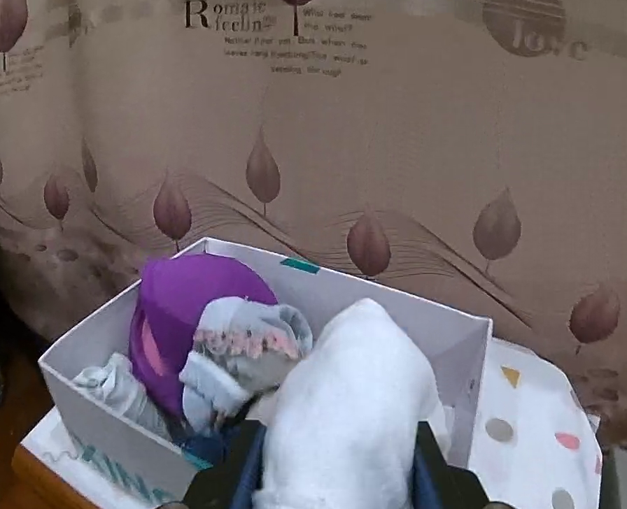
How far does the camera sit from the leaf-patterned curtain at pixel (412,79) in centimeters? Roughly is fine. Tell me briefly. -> 41 cm from the camera.
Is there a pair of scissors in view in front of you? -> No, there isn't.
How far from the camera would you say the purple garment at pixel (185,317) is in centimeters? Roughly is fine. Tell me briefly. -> Close to 32 cm.
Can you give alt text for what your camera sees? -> A gripper holds a white fabric item at an open box of cloth items, with a brownish curtain behind.
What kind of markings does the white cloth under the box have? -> Scattered colored shapes, including round spots
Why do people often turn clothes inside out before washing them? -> It helps protect the outer side from fading and wear.
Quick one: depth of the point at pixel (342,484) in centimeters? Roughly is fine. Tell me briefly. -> The point at pixel (342,484) sits about 9 cm away.
